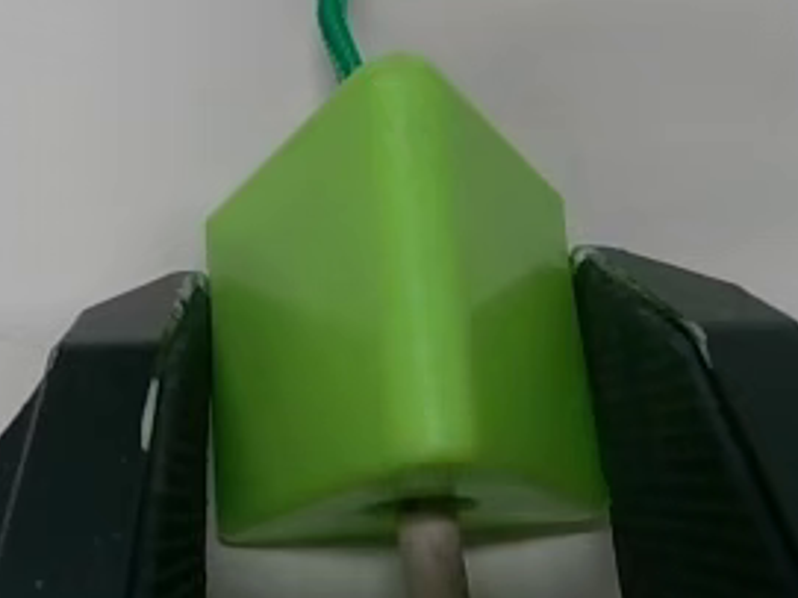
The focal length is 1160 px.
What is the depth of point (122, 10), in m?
0.119
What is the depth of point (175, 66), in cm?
11.7
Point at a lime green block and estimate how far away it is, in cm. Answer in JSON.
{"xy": [396, 346], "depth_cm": 7.7}
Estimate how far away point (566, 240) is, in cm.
9.9
